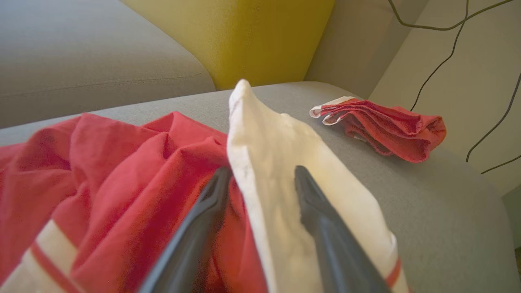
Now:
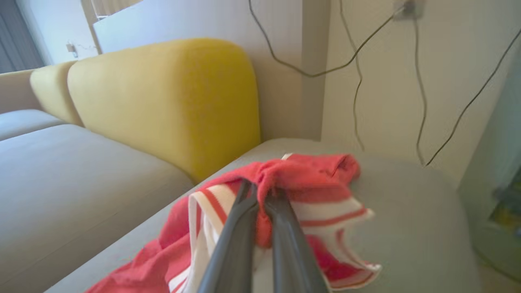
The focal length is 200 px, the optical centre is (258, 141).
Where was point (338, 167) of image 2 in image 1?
[426, 127]
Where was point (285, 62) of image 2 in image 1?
out of view
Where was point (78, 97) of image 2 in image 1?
out of view
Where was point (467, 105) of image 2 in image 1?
out of view
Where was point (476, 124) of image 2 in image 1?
out of view
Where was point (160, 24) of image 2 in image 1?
out of view
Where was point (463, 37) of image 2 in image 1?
out of view
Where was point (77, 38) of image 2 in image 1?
out of view
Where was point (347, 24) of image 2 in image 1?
out of view
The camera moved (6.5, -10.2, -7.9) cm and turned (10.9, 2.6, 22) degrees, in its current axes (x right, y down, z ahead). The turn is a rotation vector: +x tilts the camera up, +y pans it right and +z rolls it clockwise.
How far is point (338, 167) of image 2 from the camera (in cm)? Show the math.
Same point in image 1: (426, 127)
Lens distortion: too large to triangulate
Depth ~ 36.7 cm
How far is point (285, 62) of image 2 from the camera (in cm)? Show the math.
Same point in image 1: out of view, so can't triangulate
Depth ~ 63.2 cm
